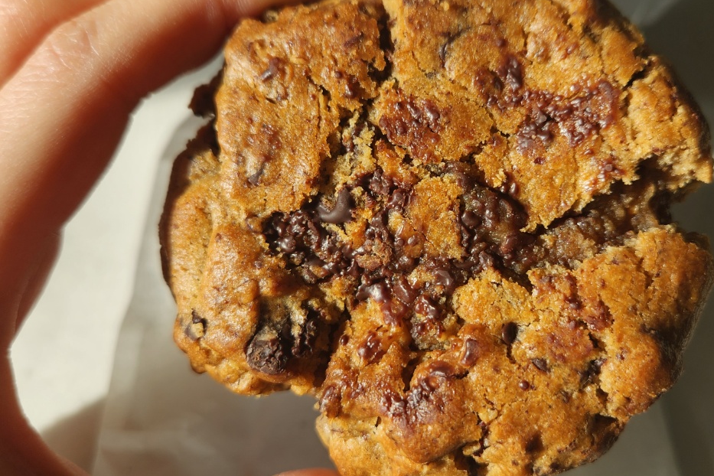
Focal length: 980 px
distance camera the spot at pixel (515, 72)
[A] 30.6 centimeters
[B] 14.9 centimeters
B
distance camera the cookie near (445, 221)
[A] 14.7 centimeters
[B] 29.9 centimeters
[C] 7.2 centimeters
A
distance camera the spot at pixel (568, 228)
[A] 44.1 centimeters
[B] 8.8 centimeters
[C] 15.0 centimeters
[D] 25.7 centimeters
C
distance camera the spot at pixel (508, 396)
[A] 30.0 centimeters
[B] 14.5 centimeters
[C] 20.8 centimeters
B
